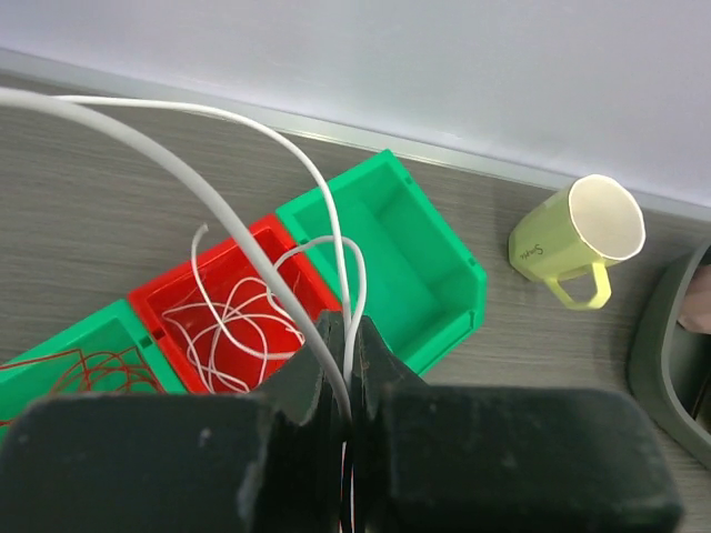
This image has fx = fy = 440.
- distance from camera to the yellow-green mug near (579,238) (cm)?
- Depth: 36.8 cm.
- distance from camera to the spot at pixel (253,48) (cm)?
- Depth: 39.5 cm.
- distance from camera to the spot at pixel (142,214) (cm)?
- Depth: 38.7 cm.
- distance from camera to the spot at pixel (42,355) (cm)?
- Depth: 26.7 cm.
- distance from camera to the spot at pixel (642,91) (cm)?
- Depth: 41.6 cm.
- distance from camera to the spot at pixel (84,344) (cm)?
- Depth: 28.7 cm.
